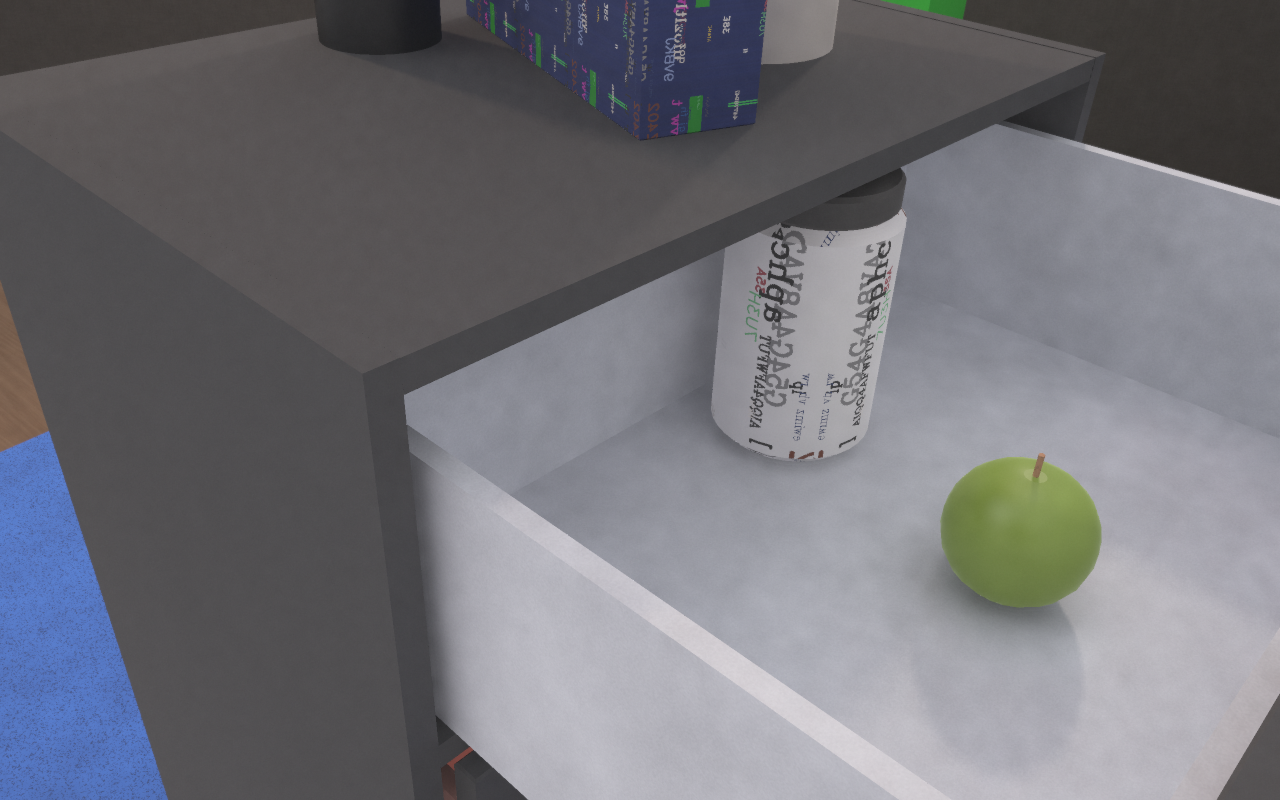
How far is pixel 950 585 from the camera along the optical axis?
452mm

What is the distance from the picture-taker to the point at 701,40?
422 millimetres

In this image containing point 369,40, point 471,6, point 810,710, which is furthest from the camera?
point 471,6

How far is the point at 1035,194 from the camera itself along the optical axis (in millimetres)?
592

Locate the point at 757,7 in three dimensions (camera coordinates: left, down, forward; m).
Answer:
(-0.046, -0.154, 0.426)

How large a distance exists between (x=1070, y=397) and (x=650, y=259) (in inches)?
12.60

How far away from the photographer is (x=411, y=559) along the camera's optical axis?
0.327 meters

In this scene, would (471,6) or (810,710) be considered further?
(471,6)

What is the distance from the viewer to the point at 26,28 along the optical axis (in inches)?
124.57

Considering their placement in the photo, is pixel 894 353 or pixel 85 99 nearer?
pixel 85 99

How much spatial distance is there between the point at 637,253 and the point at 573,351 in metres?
0.139

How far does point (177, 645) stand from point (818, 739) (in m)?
0.398

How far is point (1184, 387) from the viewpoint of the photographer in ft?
1.888

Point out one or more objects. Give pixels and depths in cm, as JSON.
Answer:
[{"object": "jar", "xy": [808, 324], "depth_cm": 47.2}]

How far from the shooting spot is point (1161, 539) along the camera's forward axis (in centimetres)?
48.2

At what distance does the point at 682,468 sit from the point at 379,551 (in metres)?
0.216

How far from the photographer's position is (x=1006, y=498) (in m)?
0.416

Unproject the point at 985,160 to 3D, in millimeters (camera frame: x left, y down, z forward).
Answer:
(-192, -133, 605)
